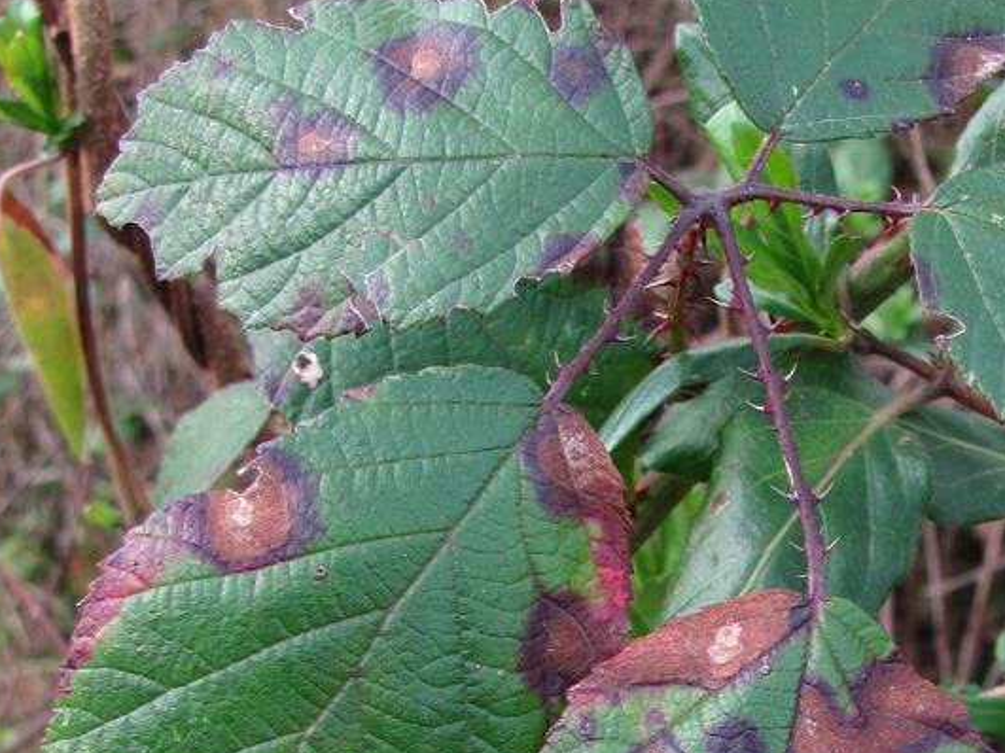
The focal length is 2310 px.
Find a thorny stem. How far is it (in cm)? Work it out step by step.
Pixel: (773, 403)
Opposite edges: (720, 210), (822, 600)
Apparent size = √((822 - 720)² + (600 - 210)²) = 403 px
Real size ≈ 3.9 cm
Distance = focal length × real size / apparent size = 2310 × 3.9 / 403 = 22.4 cm
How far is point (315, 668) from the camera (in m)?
0.23
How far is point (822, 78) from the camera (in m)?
0.24
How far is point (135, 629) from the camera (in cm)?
22.5
